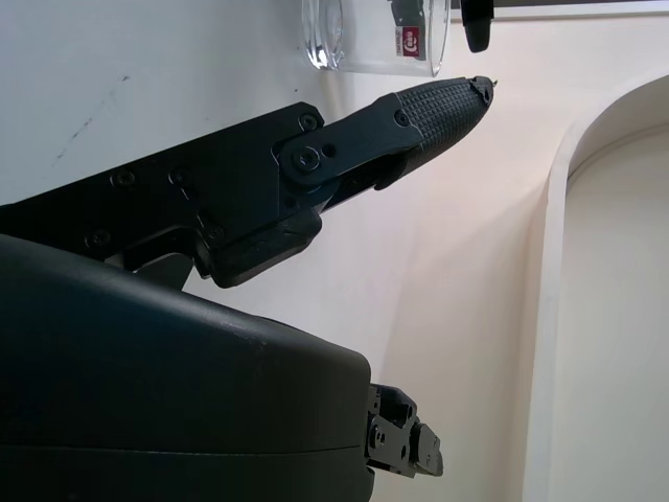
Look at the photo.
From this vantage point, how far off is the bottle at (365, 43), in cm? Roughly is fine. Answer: Around 26cm.
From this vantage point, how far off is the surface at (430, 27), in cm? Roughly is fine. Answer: Around 25cm.
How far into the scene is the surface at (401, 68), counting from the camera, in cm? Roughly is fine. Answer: Around 27cm.
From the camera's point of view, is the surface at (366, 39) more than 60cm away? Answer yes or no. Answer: No.
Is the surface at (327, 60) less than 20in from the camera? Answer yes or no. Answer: Yes.
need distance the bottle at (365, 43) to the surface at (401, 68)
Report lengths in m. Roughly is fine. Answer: Around 0.03m.
